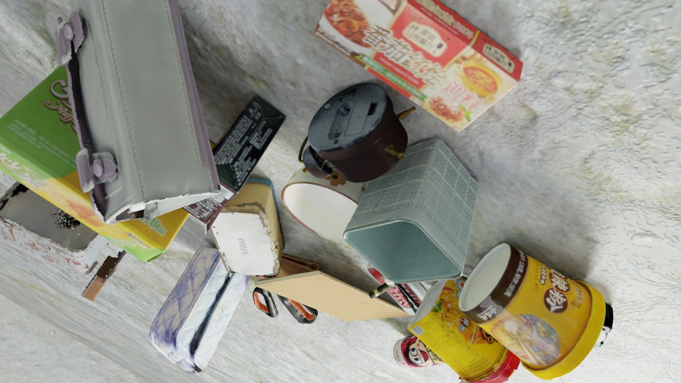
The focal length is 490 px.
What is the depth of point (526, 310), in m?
0.491
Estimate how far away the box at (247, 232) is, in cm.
67.9
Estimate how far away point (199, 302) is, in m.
0.797
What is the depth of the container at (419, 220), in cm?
47.8
